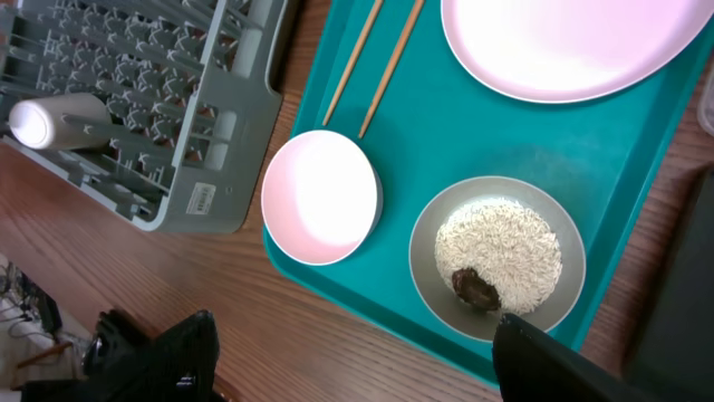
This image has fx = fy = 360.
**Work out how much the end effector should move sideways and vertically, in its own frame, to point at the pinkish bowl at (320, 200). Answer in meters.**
0.035 m to the left, then 0.080 m down

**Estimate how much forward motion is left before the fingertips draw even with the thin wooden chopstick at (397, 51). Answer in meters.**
0.295 m

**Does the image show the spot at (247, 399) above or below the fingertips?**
below

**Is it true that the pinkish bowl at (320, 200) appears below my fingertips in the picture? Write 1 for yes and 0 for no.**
0

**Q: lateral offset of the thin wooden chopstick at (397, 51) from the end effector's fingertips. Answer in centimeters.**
3.9 cm to the right

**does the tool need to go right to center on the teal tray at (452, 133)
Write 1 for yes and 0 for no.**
1

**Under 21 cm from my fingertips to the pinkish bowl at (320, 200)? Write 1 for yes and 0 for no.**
0

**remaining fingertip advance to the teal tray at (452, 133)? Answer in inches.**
9.6 in

